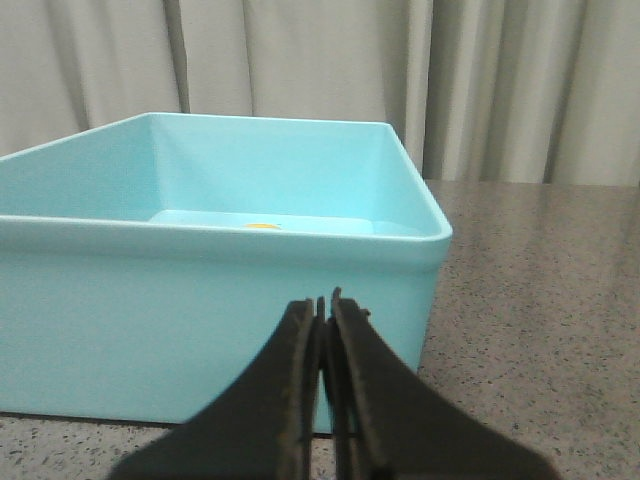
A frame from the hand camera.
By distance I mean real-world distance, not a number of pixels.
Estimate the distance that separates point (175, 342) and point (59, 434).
2.9 in
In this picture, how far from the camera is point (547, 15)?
25.0 in
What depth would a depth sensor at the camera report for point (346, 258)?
7.4 in
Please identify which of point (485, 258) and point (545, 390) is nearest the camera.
point (545, 390)
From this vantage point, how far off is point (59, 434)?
8.8 in
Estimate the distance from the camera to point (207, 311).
7.9 in
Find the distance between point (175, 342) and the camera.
8.2 in
